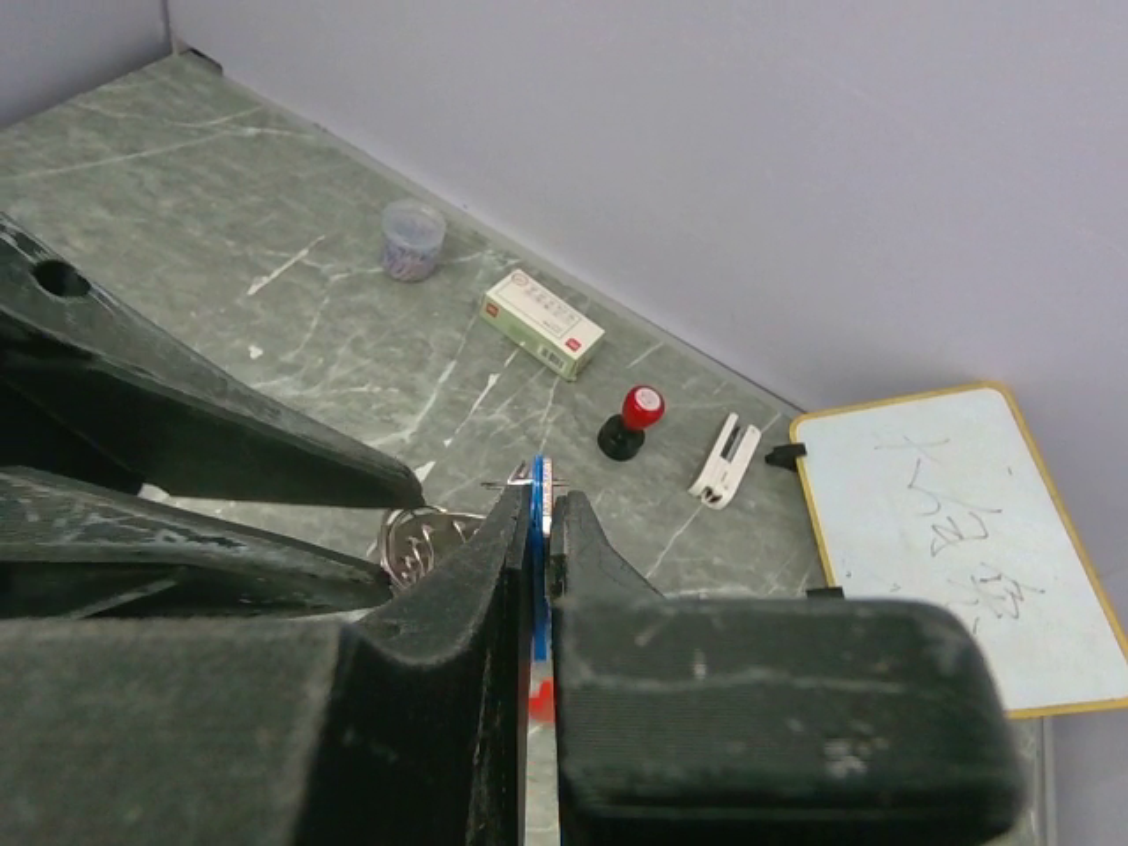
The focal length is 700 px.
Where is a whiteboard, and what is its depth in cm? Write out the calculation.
Position in the image: (935, 503)
Opposite edges: (880, 402), (1026, 716)
Size in pixels = √((1026 − 880)² + (716 − 402)²) = 346 px
True size ≈ 29.5 cm
Distance from the camera = focal length × true size ÷ size in pixels = 700 × 29.5 ÷ 346 = 59.7 cm
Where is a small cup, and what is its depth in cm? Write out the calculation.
Position in the image: (413, 228)
Opposite edges: (413, 200), (413, 281)
Size in pixels = 281 − 200 = 81 px
True size ≈ 7.7 cm
Distance from the camera = focal length × true size ÷ size in pixels = 700 × 7.7 ÷ 81 = 66.5 cm
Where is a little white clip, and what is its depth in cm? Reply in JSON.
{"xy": [714, 485], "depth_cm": 63.5}
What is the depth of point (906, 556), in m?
0.615
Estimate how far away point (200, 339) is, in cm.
57.8
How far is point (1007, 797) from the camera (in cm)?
3.3
